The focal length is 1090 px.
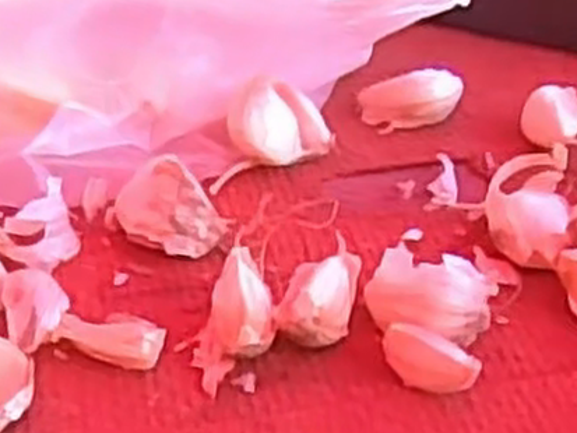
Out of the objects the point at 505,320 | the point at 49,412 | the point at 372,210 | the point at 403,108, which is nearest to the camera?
the point at 49,412

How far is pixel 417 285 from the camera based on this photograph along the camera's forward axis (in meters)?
0.272

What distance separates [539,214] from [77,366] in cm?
13.5

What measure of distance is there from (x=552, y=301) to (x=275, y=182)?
0.307 feet

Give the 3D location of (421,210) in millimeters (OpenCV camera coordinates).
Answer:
(40, -2, 328)

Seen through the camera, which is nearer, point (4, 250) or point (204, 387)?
point (204, 387)

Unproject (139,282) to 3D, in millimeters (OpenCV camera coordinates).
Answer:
(-41, 18, 296)

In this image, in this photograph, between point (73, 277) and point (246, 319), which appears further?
point (73, 277)

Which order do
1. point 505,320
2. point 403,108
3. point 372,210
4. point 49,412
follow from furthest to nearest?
point 403,108, point 372,210, point 505,320, point 49,412

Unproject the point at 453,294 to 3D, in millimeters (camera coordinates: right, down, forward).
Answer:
(41, 19, 272)

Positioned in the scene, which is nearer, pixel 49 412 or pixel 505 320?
pixel 49 412

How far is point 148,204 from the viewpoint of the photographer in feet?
0.974

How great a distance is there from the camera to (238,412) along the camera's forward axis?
25.6 centimetres

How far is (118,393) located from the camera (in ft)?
0.852

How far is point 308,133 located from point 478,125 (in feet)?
0.222

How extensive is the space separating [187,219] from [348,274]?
0.157ft

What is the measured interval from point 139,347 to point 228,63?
0.380 ft

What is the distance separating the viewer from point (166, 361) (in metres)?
0.268

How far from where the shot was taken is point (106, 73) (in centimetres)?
33.0

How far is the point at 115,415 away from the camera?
0.830 feet

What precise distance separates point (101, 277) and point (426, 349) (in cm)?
9.3

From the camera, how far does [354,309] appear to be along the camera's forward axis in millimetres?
282

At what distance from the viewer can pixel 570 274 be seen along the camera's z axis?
28.6cm
